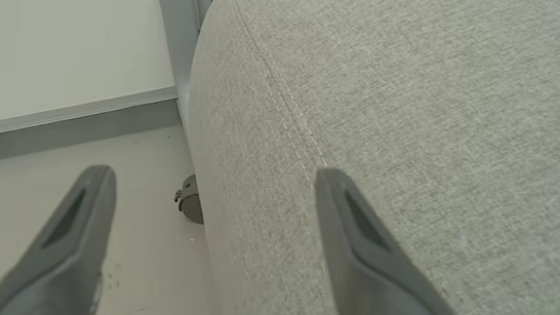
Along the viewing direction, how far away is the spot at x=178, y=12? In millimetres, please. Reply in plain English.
In this image, the depth of the spot at x=178, y=12 is roughly 607 millimetres.

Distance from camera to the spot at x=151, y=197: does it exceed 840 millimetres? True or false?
False.

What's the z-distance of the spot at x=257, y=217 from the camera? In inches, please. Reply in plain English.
In this image, the depth of the spot at x=257, y=217 is roughly 8.6 inches.

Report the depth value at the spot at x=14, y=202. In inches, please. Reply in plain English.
In this image, the depth of the spot at x=14, y=202 is roughly 24.5 inches.

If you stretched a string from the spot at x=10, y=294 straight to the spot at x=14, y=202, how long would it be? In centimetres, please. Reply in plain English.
The distance from the spot at x=10, y=294 to the spot at x=14, y=202 is 63.3 centimetres.

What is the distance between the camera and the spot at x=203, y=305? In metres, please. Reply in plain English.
Measured from the camera, the spot at x=203, y=305 is 0.516 metres away.

